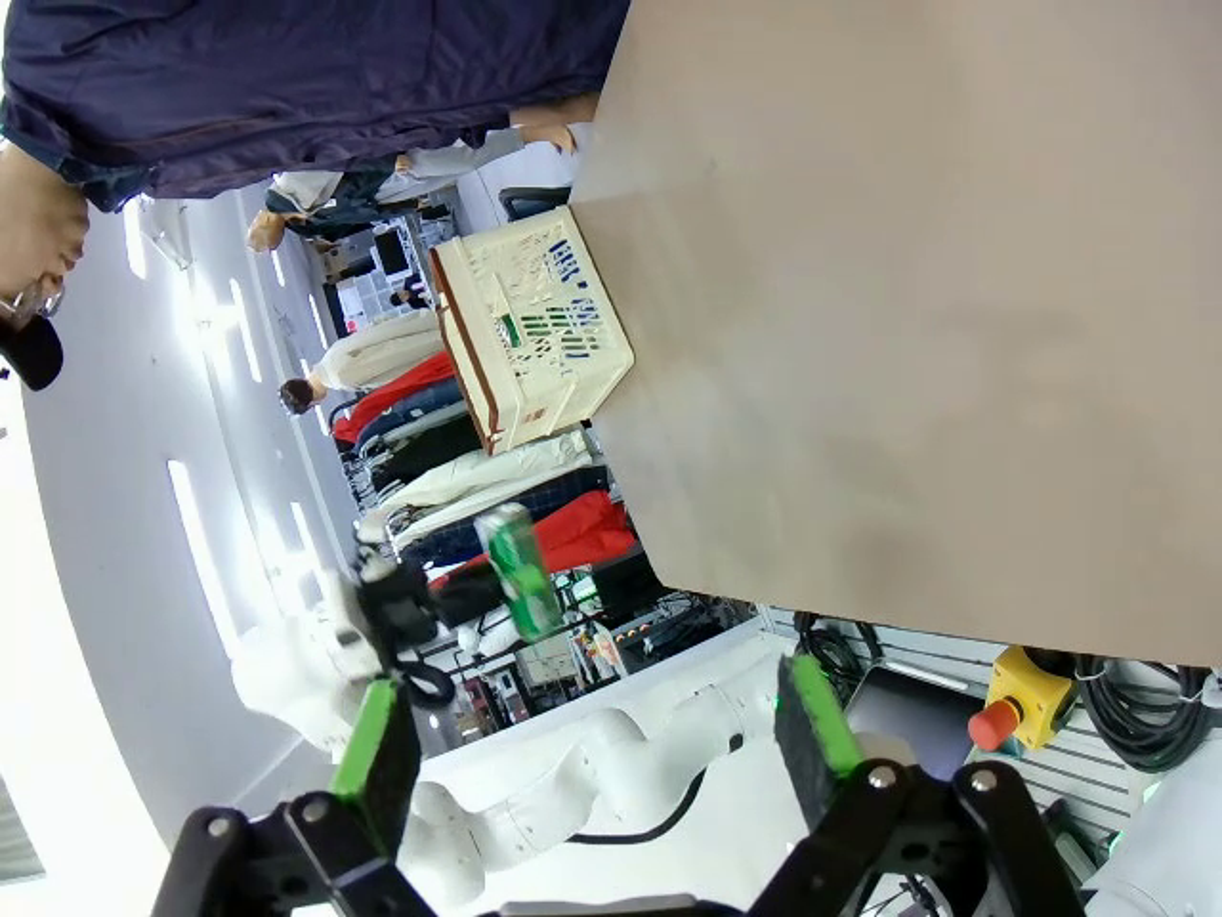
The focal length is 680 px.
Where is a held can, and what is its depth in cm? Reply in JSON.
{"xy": [518, 572], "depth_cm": 66.1}
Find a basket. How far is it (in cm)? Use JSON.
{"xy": [537, 323], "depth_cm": 88.3}
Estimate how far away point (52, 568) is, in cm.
176.7
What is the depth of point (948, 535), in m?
0.429
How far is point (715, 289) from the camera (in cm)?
62.4
